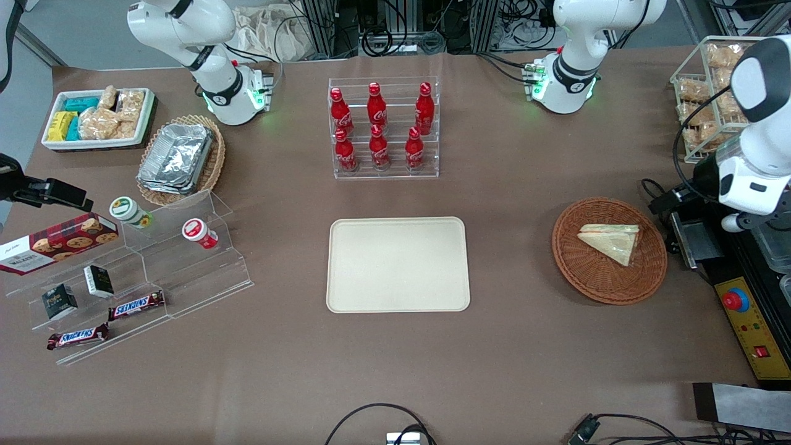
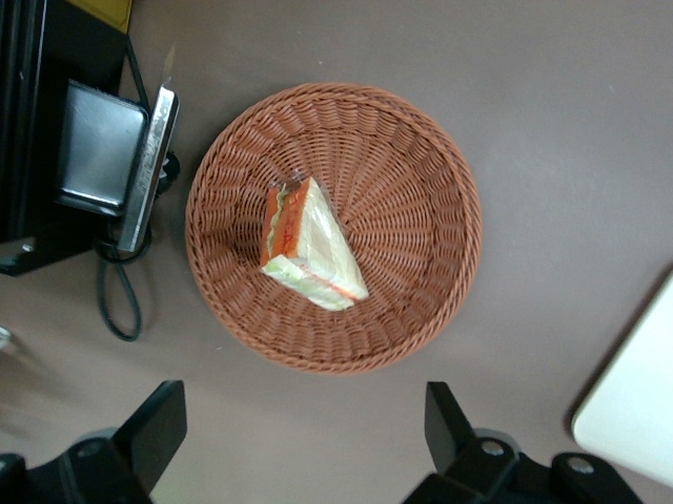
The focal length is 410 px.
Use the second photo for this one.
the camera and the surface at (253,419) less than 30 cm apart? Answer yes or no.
No
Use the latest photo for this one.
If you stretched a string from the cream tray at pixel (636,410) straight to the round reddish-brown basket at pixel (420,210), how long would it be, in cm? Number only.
37.3
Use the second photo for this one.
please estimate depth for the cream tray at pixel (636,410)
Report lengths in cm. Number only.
49.9
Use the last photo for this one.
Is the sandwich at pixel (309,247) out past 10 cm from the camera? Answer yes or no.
Yes
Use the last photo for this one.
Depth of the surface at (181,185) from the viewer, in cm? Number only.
44.6
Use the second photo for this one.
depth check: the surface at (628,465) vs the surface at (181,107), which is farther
surface at (628,465)
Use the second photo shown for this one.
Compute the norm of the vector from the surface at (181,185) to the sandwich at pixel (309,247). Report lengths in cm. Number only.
19.6
